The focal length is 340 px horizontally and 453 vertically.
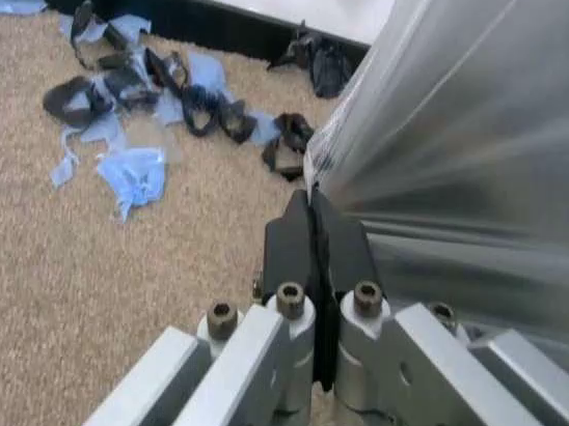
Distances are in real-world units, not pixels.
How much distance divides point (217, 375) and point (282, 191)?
32.5 cm

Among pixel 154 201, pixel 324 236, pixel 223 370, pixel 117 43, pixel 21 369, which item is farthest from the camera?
pixel 117 43

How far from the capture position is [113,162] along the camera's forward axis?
0.313 meters

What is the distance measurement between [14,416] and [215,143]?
0.818ft

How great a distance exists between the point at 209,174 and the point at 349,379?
29.3cm

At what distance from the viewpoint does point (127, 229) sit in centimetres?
29.4

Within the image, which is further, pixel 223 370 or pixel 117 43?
pixel 117 43

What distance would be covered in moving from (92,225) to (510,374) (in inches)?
11.84

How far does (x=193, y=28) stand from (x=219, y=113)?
11.2 centimetres

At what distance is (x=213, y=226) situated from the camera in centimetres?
33.0

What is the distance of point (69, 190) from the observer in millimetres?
289

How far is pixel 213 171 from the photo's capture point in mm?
361

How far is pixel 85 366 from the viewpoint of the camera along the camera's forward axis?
23.6 centimetres

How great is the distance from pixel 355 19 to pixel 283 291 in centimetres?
49.1

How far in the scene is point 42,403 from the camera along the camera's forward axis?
21.7cm

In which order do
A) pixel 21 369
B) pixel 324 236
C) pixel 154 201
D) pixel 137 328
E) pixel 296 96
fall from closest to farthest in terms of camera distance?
pixel 324 236, pixel 21 369, pixel 137 328, pixel 154 201, pixel 296 96

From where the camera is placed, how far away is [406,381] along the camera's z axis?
0.073m

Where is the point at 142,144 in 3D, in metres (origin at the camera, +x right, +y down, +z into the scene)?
(-0.144, -0.052, 0.339)

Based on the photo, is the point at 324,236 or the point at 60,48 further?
the point at 60,48

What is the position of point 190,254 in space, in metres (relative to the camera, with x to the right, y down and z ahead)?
(-0.086, 0.028, 0.307)

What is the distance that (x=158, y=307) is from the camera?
0.274 meters

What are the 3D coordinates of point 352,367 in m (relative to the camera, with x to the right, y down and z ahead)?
(0.017, 0.030, 0.086)
